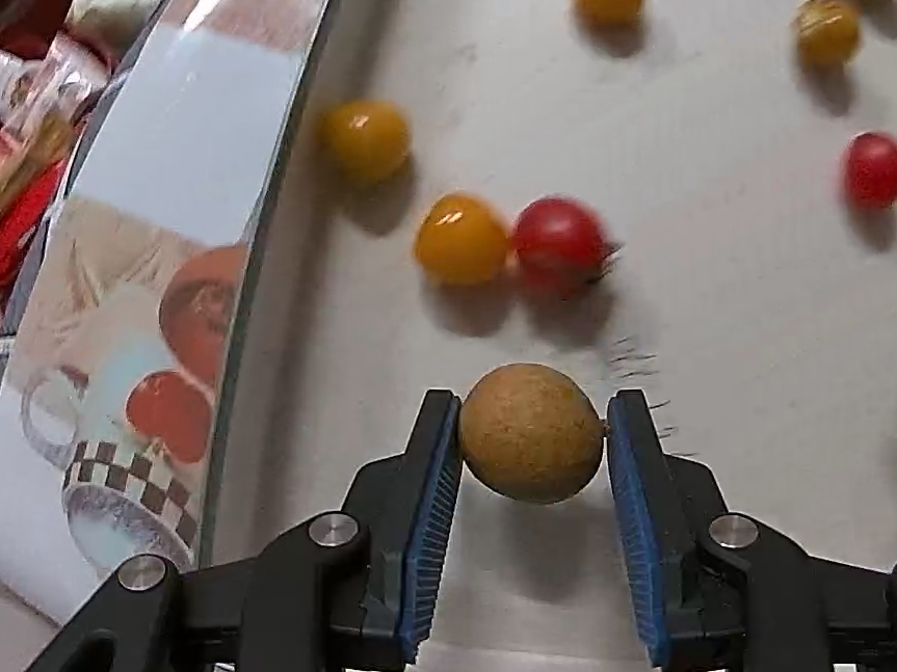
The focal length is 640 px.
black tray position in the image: Can't see any black tray
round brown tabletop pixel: Round brown tabletop not found
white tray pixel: <737, 323>
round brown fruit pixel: <529, 447>
